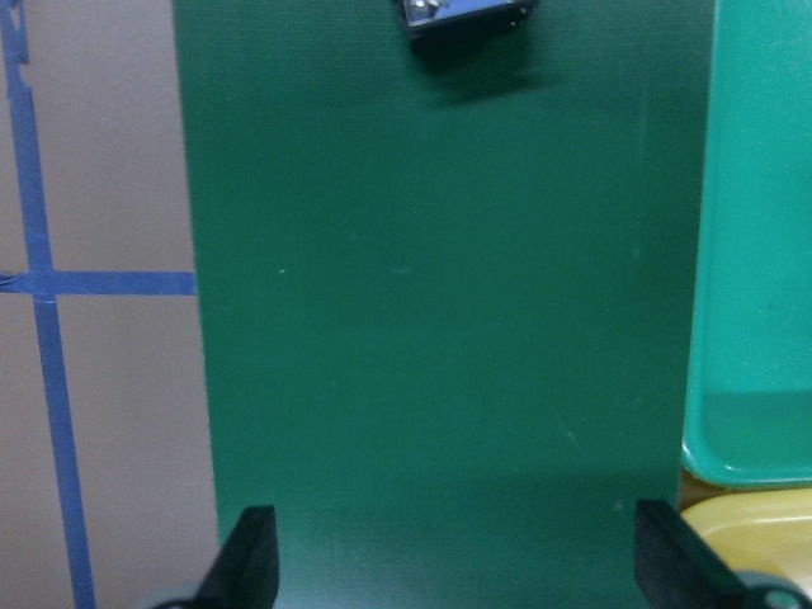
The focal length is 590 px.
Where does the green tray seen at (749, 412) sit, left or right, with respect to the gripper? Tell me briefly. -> Hmm, right.
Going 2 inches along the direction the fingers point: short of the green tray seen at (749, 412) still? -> yes
